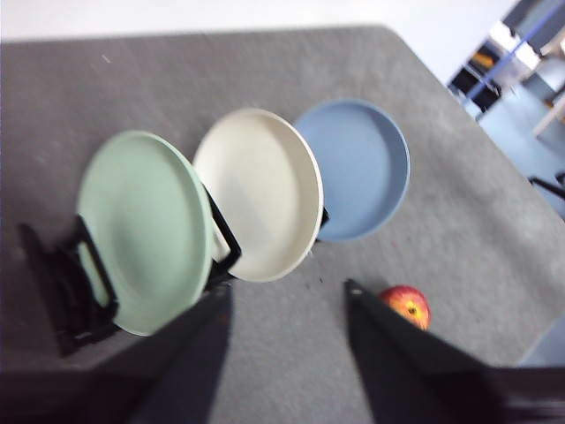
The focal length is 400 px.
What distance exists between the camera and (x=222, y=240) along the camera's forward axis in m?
0.52

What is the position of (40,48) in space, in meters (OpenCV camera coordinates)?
(-0.376, -0.249, 0.608)

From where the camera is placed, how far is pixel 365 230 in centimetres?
53.9

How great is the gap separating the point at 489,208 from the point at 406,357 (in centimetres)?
81.6

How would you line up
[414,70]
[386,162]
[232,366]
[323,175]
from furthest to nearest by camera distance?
[414,70]
[323,175]
[386,162]
[232,366]

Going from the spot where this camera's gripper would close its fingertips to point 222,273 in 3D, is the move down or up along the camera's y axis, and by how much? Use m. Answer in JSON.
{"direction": "down", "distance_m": 0.048}

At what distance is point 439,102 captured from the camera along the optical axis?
969mm

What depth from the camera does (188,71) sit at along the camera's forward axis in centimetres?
70.3

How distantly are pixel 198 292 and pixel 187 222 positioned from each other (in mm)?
73

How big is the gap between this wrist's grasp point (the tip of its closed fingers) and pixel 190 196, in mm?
274

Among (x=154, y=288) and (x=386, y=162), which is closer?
(x=154, y=288)

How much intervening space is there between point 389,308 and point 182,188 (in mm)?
317

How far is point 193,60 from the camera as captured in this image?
2.372ft

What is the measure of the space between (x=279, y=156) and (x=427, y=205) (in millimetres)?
391

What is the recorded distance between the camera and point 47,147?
1.729 ft

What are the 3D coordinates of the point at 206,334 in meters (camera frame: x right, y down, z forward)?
(-0.021, 0.031, 0.101)

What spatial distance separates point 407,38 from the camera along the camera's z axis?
1205mm

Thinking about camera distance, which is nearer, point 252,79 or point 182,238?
point 182,238

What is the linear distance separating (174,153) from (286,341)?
0.886ft

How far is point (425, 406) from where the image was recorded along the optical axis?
0.249 ft

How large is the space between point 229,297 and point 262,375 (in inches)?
14.78

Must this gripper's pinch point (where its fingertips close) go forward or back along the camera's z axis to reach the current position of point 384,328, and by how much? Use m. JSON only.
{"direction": "back", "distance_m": 0.037}

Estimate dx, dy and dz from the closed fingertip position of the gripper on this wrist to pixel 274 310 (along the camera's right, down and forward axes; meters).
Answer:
(-0.018, 0.100, 0.386)

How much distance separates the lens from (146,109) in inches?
24.45

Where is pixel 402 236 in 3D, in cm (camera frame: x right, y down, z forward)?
(19.2, 4.1, 68.0)

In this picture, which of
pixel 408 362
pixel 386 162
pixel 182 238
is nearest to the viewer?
pixel 408 362
